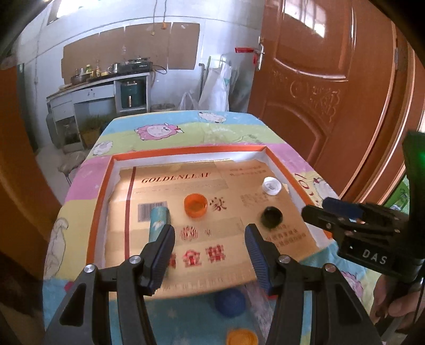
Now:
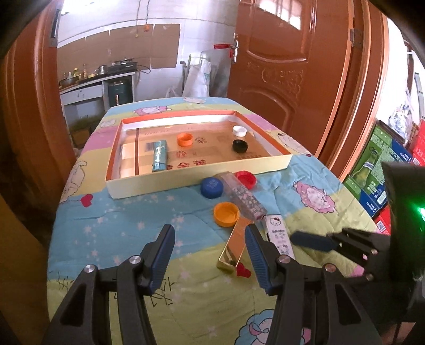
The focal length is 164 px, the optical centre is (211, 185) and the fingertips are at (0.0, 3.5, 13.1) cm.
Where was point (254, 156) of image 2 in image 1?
[288, 233]
